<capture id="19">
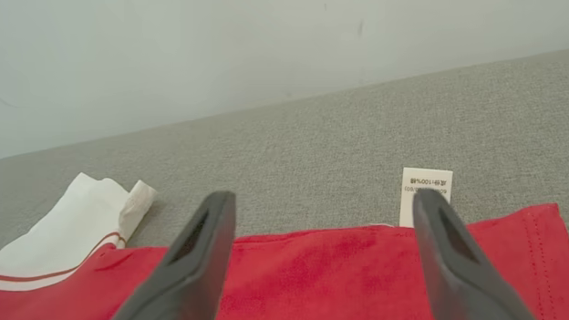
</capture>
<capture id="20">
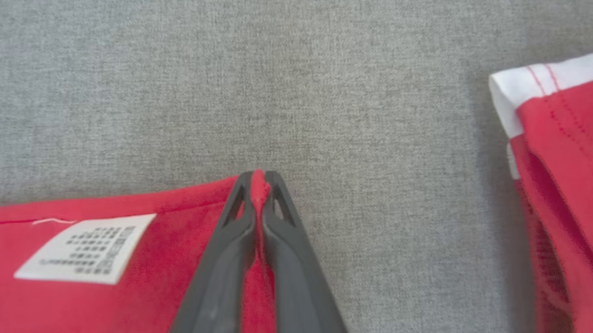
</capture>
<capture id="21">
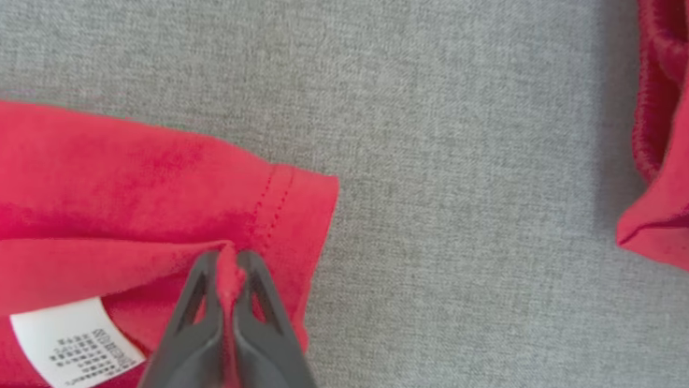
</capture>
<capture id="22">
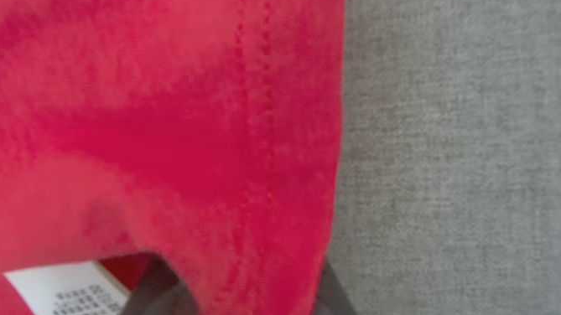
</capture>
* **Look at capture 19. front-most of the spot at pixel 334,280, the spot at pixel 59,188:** the spot at pixel 334,280
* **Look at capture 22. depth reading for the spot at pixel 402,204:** 9 cm
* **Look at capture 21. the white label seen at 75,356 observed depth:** 11 cm
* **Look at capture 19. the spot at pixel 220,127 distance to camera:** 44 cm
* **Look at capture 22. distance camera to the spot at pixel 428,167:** 9 cm
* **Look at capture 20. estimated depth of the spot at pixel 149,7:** 12 cm
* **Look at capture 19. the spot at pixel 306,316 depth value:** 22 cm
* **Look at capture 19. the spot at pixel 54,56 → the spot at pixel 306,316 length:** 58 cm
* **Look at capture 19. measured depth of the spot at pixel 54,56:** 65 cm
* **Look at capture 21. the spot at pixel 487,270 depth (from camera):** 15 cm
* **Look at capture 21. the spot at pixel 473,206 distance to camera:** 15 cm
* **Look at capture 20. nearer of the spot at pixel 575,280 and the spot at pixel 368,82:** the spot at pixel 575,280
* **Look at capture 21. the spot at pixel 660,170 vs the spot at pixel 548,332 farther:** the spot at pixel 548,332
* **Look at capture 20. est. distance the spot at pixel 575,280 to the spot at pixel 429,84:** 8 cm
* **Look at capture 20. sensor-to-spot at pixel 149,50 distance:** 12 cm
